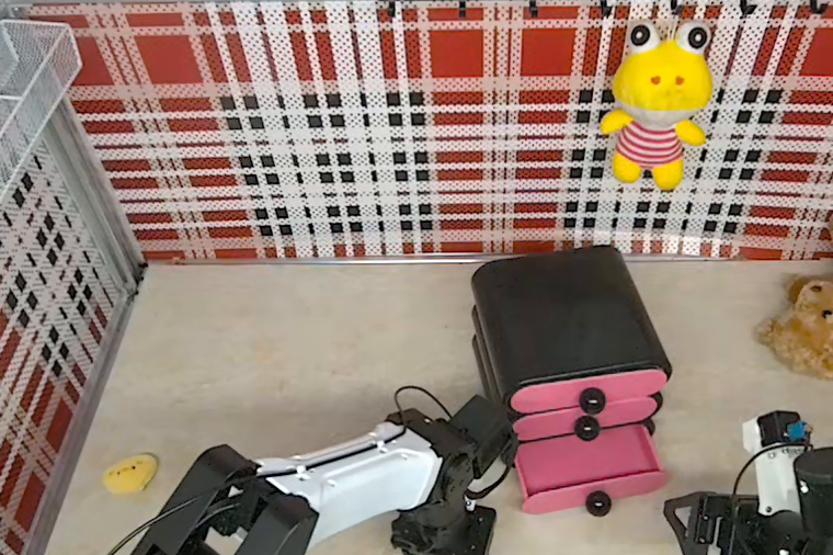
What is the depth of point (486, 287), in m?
1.00
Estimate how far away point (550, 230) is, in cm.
127.0
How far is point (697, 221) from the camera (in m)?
1.25
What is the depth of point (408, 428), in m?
0.69
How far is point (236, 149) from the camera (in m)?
1.14
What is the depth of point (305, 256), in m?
1.29
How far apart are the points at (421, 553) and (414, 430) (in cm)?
20.5
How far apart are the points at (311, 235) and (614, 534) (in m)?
0.66
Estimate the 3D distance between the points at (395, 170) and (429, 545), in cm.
59.0
